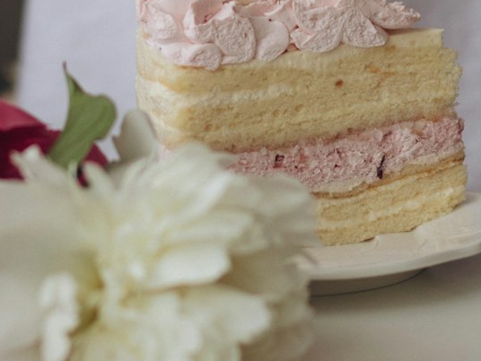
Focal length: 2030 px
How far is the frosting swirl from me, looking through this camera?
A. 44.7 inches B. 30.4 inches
B
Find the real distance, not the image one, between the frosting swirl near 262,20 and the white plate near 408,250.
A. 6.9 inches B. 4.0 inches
B
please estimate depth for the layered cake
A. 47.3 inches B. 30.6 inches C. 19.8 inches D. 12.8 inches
B
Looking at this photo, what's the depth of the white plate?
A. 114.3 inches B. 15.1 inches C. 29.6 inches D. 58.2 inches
C
